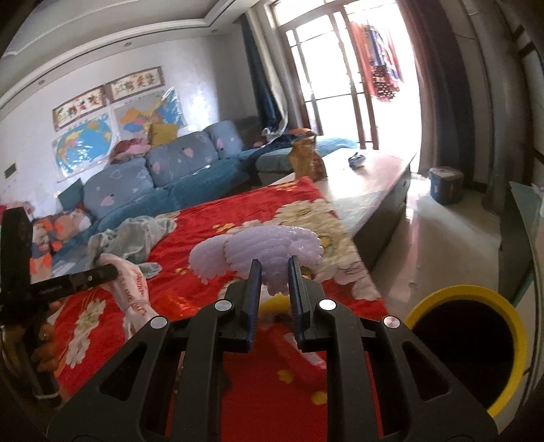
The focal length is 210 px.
Operator: Taking 80 cm as the threshold, is the spot at column 282, row 168 beyond it from the camera? Write 1 for yes and 0 for no.
Robot: 1
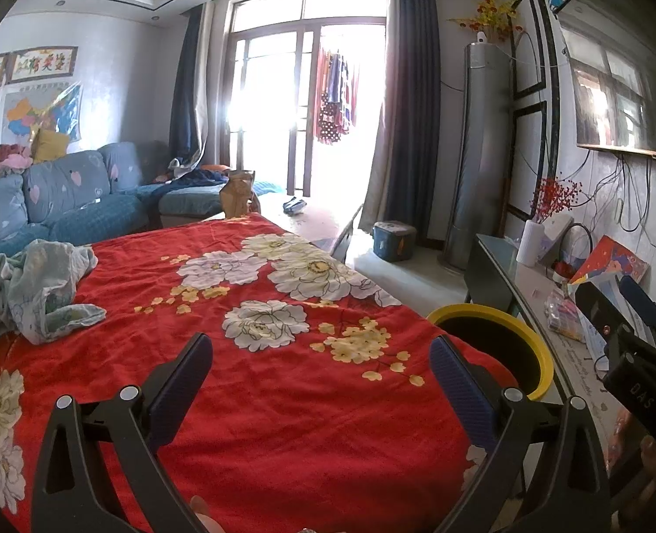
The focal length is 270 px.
Operator: Taking 70 cm as the threshold, is the spot at column 493, row 182 beyond it from the camera? Write 1 for yes and 0 for no.
Robot: 1
